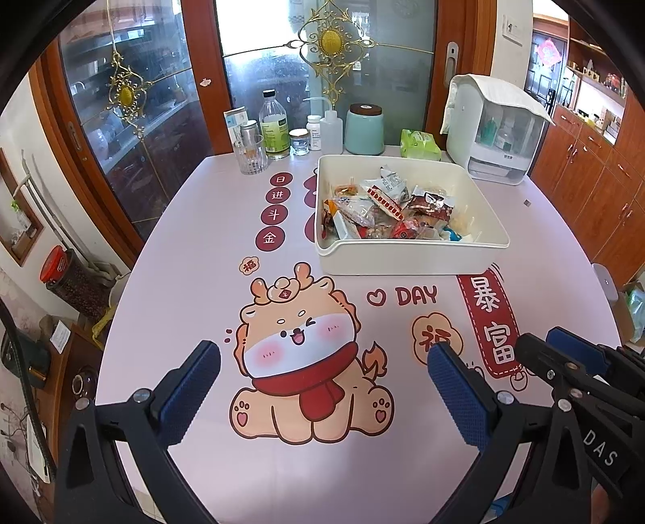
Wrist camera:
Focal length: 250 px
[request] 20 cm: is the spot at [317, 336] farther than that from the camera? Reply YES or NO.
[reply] YES.
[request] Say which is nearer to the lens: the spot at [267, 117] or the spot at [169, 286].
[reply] spot at [169, 286]
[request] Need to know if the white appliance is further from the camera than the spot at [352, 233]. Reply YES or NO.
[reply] YES.
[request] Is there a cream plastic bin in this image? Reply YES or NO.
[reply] YES.
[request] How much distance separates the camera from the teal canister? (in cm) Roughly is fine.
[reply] 56
